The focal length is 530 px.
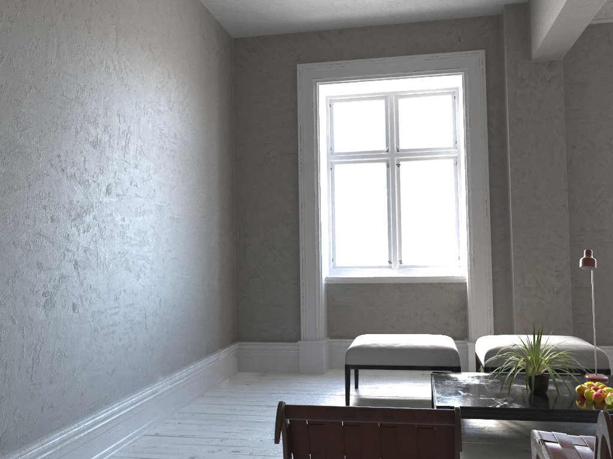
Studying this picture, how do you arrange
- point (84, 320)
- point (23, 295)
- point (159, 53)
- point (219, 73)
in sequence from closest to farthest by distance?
point (23, 295)
point (84, 320)
point (159, 53)
point (219, 73)

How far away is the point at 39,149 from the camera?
254 cm

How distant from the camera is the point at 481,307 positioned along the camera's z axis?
477cm

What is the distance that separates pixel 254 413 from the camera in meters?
3.78

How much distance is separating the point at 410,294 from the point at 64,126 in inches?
134

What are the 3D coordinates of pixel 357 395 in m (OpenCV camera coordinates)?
(0.22, 1.32, 4.20)

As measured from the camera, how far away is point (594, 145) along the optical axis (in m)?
4.69

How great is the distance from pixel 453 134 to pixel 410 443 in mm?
4211

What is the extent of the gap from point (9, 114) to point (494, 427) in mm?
3222

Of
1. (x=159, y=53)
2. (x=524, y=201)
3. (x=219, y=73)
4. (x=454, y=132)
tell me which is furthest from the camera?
(x=454, y=132)

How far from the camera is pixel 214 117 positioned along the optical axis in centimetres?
475

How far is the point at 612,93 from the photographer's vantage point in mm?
4684

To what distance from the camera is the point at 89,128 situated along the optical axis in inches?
115

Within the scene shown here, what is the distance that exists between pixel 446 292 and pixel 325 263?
3.93ft

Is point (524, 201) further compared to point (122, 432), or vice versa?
point (524, 201)

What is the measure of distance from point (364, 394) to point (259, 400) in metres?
0.84

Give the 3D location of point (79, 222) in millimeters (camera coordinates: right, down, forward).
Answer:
(-1332, -40, 2824)

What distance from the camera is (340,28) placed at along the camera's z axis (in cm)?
511

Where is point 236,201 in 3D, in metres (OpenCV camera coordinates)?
(-0.92, -0.28, 5.22)

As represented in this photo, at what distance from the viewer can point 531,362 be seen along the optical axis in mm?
3082

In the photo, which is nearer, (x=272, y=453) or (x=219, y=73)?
(x=272, y=453)

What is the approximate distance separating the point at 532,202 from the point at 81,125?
140 inches

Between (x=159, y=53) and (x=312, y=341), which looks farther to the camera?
(x=312, y=341)
